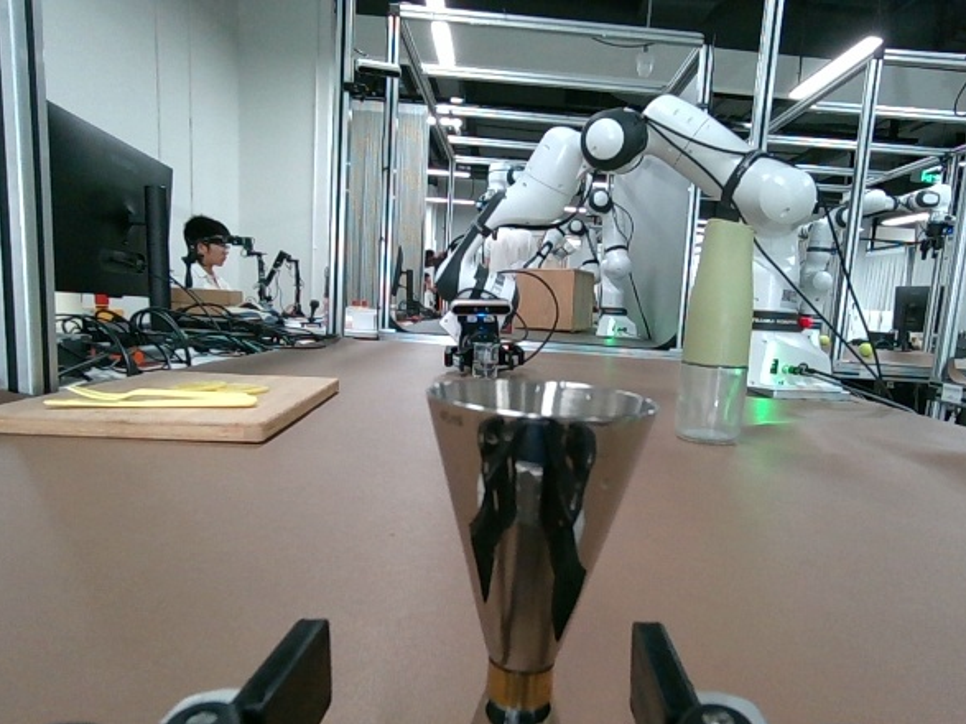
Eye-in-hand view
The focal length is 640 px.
Prompt: State the distance between the gripper fingertips and the jigger at column 540, row 453. No need to be exact.
Response: 8 cm

